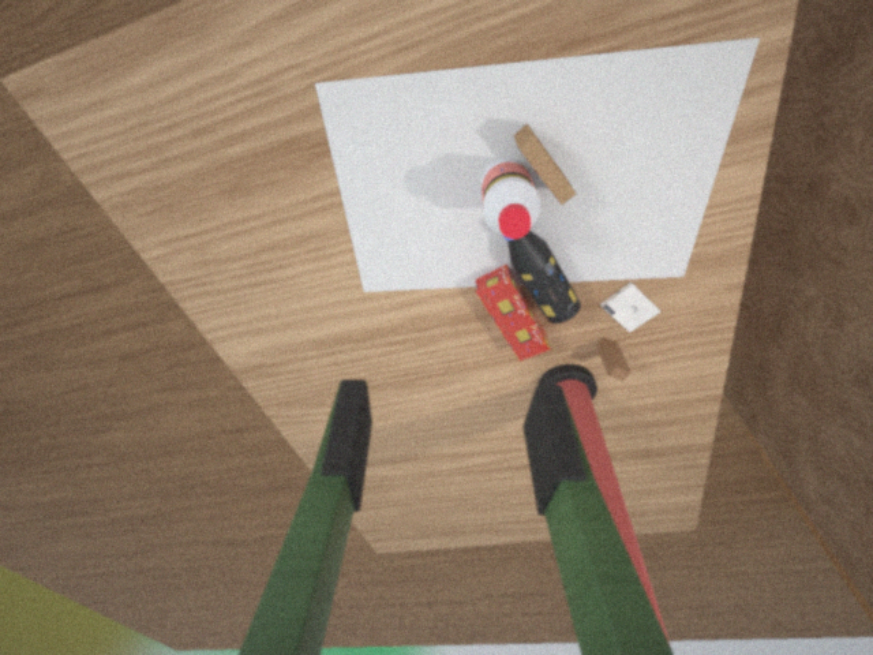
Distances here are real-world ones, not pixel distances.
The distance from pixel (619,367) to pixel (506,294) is 18.9 centimeters.
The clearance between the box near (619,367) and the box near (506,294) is 7.9 centimeters.
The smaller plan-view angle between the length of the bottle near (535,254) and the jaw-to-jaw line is 53 degrees.
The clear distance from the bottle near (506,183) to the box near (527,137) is 0.9 centimeters.
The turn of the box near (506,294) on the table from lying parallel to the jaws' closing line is 56 degrees.
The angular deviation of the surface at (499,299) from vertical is 90 degrees.
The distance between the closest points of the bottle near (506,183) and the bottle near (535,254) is 0.8 centimeters.
